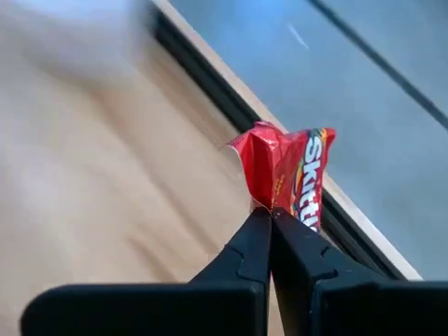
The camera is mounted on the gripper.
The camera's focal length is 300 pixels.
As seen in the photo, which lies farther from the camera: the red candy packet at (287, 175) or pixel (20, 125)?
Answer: pixel (20, 125)
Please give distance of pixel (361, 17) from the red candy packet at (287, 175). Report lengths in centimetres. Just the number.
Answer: 153.2
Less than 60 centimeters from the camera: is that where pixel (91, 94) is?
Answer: Yes.
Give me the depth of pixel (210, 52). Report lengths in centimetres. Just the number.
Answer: 31.2
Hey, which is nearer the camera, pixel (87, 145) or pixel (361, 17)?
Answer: pixel (87, 145)
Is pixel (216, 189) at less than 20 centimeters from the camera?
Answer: No.
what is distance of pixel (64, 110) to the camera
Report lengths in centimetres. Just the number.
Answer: 28.3
